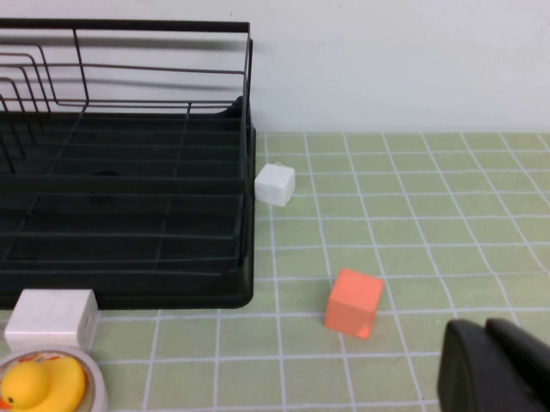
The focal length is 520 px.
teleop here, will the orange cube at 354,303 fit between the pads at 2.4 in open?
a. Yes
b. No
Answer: a. Yes
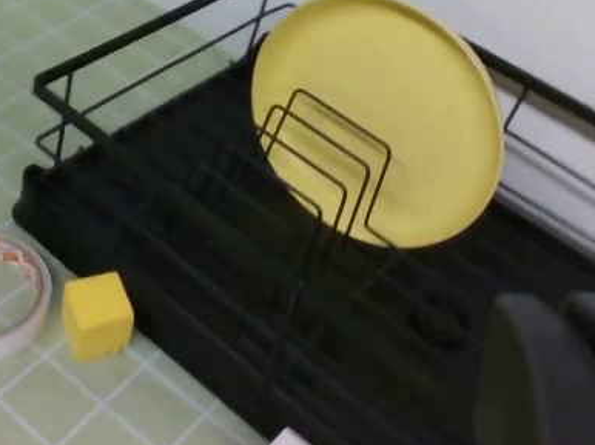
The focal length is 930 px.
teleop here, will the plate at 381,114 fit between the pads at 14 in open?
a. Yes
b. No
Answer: a. Yes
